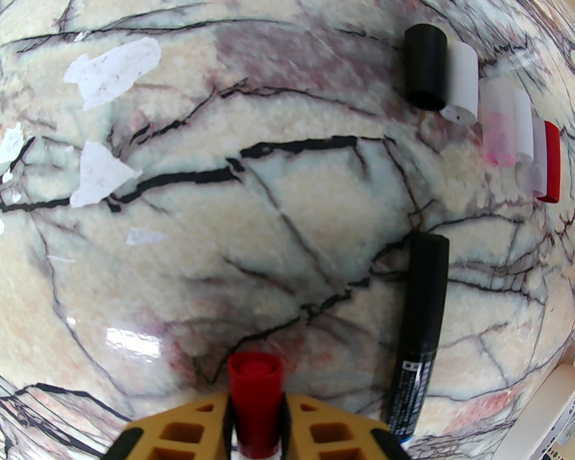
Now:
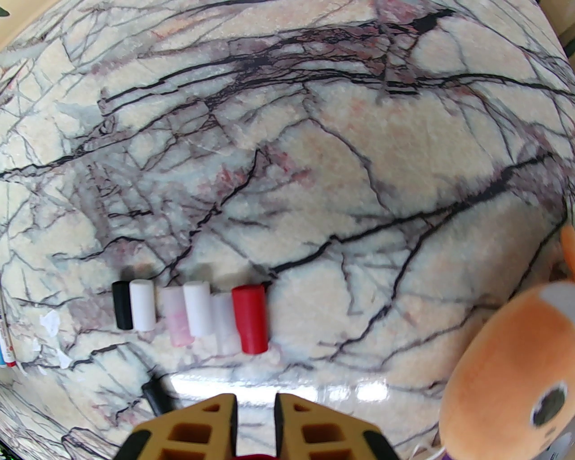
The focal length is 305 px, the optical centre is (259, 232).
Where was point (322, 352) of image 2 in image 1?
[560, 226]
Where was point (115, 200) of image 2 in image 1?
out of view
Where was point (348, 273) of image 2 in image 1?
[571, 161]
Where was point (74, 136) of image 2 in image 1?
out of view
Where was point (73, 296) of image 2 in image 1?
[254, 17]
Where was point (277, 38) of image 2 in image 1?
out of view
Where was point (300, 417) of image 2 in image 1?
on the gripper
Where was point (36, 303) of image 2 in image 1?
[81, 33]
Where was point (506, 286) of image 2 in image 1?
out of view
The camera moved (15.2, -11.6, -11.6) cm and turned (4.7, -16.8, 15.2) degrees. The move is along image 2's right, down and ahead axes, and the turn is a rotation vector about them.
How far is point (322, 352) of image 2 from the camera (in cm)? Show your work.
Same point in image 1: (560, 226)
Lens distortion: too large to triangulate
Estimated depth ≈ 16.4 cm
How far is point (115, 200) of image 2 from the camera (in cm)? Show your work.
Same point in image 1: out of view, so can't triangulate
Estimated depth ≈ 18.9 cm
